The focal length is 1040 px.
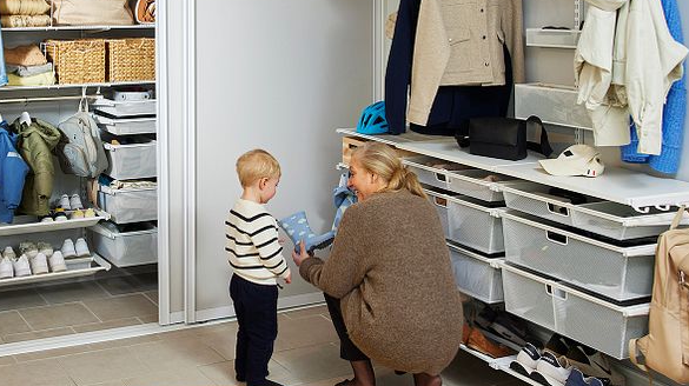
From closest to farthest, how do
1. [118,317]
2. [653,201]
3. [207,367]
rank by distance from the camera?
[653,201]
[207,367]
[118,317]

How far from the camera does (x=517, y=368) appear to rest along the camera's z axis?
12.2 ft

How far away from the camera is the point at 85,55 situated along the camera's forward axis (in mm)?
5451

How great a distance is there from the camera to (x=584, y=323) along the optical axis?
10.9 ft

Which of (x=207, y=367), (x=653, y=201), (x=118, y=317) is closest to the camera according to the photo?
(x=653, y=201)

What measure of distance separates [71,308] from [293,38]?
1.78 m

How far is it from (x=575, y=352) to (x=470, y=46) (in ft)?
4.04

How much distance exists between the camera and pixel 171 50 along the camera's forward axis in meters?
4.69

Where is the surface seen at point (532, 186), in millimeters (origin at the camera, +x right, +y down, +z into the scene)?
(666, -23, 3694)

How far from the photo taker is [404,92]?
167 inches

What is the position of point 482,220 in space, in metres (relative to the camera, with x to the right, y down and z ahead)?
(0.50, 0.10, 3.79)

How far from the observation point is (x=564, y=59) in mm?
3986

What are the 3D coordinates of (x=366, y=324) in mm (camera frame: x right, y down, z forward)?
(76, 450, 3572)

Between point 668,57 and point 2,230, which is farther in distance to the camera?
point 2,230

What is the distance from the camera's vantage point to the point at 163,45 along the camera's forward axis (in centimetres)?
467

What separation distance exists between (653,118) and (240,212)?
57.2 inches

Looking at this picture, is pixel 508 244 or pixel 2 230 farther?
pixel 2 230

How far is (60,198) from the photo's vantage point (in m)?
5.69

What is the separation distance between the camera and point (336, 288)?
363cm

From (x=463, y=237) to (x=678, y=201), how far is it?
0.92 metres

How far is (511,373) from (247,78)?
1971mm

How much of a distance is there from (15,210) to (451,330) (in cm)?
281

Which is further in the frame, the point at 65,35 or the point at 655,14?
the point at 65,35
